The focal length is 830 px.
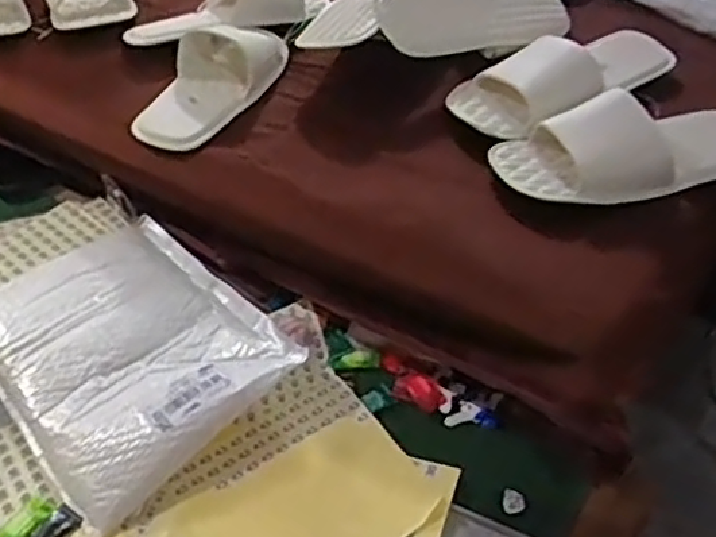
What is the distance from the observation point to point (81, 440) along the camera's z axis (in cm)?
66.3

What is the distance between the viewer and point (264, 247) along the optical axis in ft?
2.512

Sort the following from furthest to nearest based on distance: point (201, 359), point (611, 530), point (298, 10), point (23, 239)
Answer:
point (298, 10)
point (23, 239)
point (201, 359)
point (611, 530)

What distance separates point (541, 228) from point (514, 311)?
8.5 centimetres

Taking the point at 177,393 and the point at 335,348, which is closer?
the point at 177,393

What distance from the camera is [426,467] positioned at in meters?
0.653

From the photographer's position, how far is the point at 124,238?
0.825 meters

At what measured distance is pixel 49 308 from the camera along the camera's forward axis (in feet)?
2.493

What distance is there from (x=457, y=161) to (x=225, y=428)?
1.073ft

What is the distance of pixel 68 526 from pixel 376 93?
50.2cm

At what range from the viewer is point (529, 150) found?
775 millimetres

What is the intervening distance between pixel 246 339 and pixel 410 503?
0.667 feet

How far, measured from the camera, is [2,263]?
0.803m

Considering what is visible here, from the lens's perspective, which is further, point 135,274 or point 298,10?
point 298,10

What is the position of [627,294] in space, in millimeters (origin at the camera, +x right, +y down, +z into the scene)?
(214, 21, 649)

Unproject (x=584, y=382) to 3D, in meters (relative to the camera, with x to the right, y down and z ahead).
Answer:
(0.175, 0.088, 0.631)

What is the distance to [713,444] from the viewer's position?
1.442 metres

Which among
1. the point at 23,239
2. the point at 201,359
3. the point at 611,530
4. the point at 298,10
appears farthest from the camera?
the point at 298,10

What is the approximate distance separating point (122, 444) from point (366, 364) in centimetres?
21.6

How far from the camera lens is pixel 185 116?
0.819 meters

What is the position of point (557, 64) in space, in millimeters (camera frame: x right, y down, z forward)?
(206, -211, 847)

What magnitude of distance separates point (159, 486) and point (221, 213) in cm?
25.8

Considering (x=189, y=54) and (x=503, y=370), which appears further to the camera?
(x=189, y=54)
